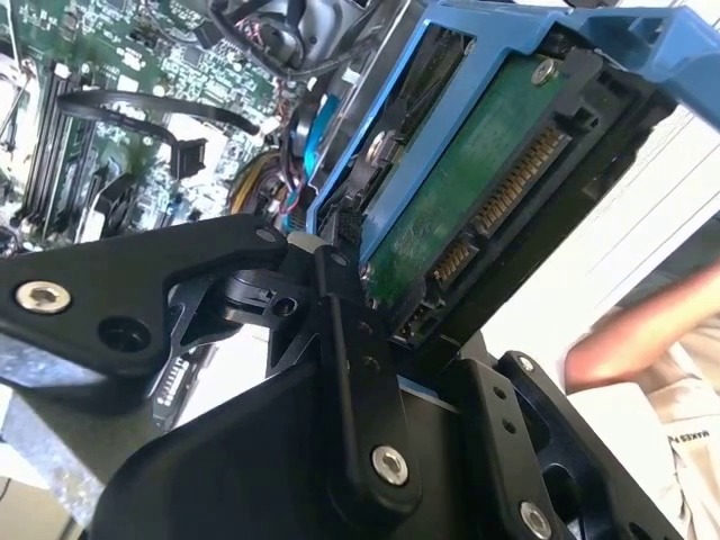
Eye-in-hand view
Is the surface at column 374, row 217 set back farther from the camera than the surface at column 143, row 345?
yes
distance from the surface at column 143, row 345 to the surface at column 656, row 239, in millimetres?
494 mm
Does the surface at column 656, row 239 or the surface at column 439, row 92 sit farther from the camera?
the surface at column 656, row 239
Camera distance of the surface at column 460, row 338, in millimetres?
106 mm
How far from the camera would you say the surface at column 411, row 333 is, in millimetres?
108 mm
